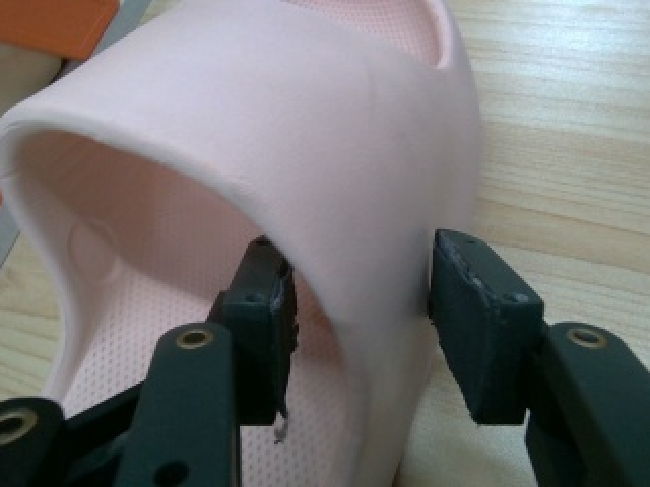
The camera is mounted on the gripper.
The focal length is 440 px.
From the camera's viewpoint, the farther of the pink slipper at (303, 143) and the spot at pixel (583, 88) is the spot at pixel (583, 88).
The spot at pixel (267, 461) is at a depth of 10.3 cm.
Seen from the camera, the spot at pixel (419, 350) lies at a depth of 9.9 cm.
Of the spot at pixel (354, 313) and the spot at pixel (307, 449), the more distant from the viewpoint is the spot at pixel (307, 449).
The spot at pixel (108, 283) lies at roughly 13.2 cm from the camera.
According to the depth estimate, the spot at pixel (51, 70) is 19.4 cm from the camera.
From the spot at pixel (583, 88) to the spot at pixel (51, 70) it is 21.7 cm.
